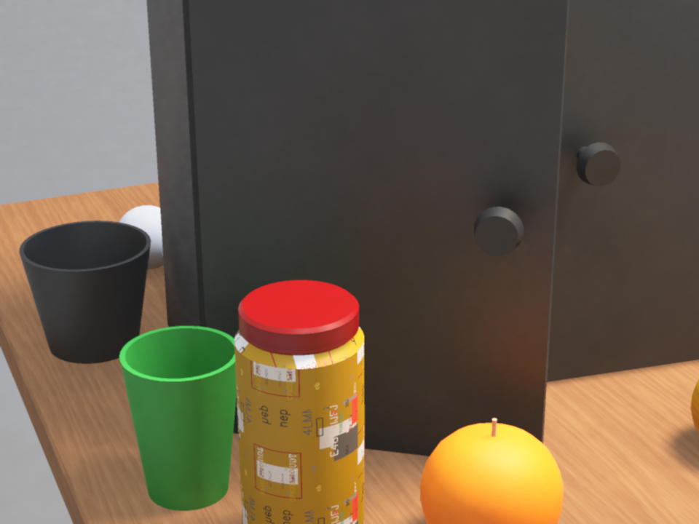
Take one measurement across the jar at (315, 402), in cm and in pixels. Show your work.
Physical span ≈ 6.6 cm
Endpoints: (237, 402), (363, 402)
Span in pixels = 363 - 237 = 126 px
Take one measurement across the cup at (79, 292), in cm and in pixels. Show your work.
Physical span ≈ 7.7 cm
Endpoints: (31, 292), (144, 292)
Span in pixels = 144 - 31 = 113 px
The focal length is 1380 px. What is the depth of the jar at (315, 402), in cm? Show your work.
Distance from the camera = focal length * physical span / span in pixels = 1380 * 6.6 / 126 = 72.3 cm
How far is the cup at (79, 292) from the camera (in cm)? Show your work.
Distance from the camera = focal length * physical span / span in pixels = 1380 * 7.7 / 113 = 94.0 cm
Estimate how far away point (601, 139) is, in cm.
87.9
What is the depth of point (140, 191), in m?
1.287
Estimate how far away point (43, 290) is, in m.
0.949
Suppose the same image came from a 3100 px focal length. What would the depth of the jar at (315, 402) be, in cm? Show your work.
Distance from the camera = focal length * physical span / span in pixels = 3100 * 6.6 / 126 = 162.4 cm
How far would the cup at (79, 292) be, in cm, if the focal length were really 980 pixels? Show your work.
Distance from the camera = focal length * physical span / span in pixels = 980 * 7.7 / 113 = 66.8 cm
